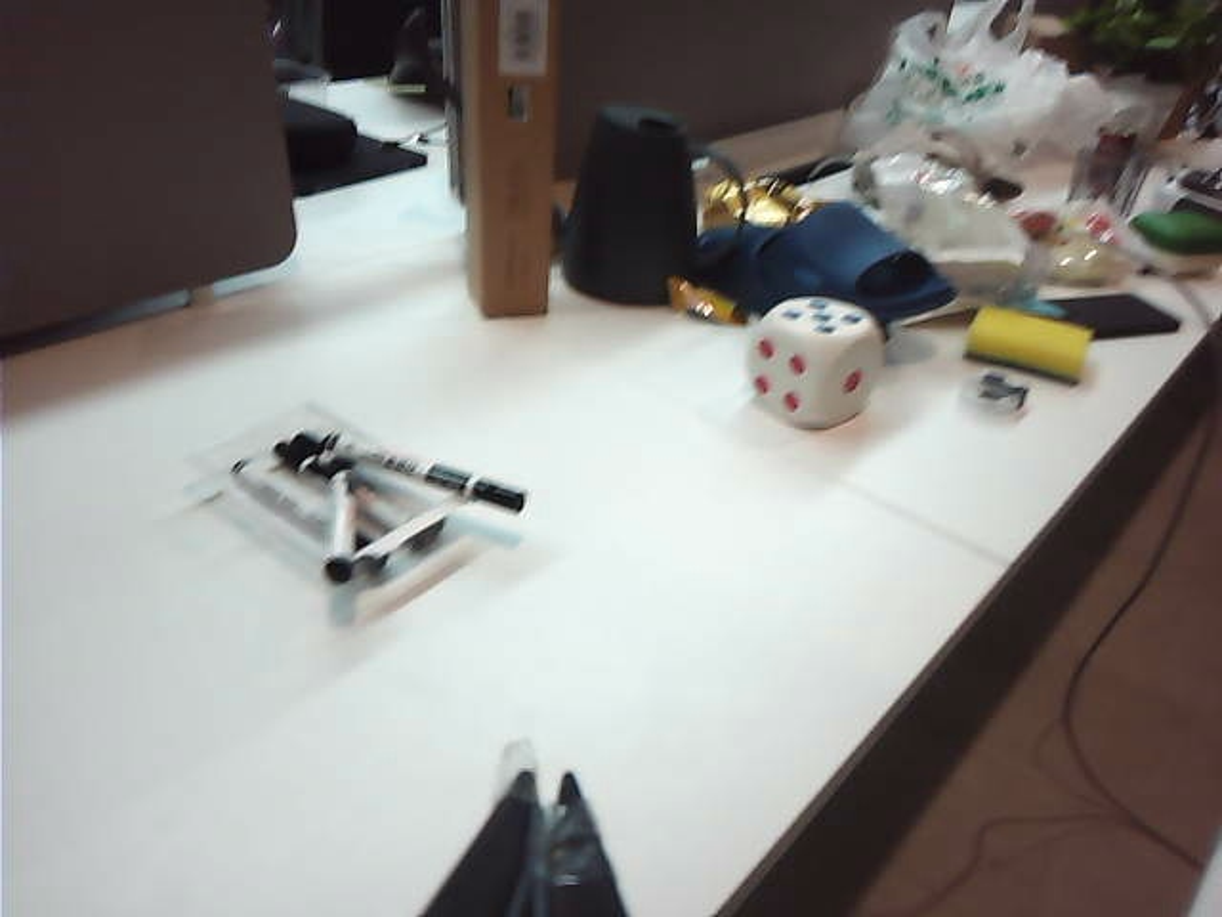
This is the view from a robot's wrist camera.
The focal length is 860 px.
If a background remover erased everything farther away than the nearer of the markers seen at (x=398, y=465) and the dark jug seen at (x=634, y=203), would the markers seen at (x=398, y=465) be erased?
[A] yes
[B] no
B
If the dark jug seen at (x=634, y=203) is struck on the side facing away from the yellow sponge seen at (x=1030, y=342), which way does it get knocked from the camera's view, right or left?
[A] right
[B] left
A
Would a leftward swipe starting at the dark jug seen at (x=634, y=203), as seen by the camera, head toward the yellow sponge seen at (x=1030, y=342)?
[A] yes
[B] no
B
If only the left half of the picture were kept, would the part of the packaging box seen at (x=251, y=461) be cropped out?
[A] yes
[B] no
B
